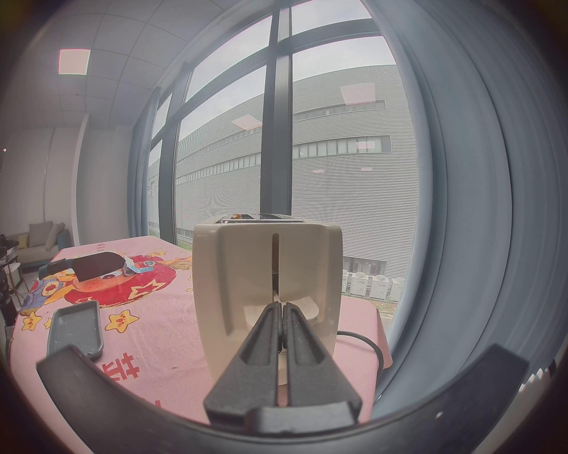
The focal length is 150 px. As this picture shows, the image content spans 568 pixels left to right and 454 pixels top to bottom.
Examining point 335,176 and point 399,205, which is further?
point 335,176

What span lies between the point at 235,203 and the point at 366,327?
2.772 feet

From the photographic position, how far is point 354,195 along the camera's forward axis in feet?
1.815

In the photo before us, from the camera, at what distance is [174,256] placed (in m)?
0.479

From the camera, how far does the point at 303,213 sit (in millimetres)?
672

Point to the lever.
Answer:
[302, 307]

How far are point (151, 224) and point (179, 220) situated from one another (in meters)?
1.006

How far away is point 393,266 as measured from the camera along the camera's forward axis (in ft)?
1.622

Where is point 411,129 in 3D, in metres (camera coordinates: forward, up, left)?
(0.397, 0.355, -0.465)

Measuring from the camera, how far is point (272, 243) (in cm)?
9.5

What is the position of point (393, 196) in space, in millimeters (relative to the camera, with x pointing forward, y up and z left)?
(475, 106, -396)

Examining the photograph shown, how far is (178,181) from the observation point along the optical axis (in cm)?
131.0

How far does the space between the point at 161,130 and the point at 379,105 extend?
2.356 meters

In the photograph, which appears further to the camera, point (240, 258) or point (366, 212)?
point (366, 212)

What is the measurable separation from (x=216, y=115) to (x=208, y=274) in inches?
50.28

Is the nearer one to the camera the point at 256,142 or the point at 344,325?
the point at 344,325

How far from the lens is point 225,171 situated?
898 mm

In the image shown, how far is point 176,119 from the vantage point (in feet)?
4.353
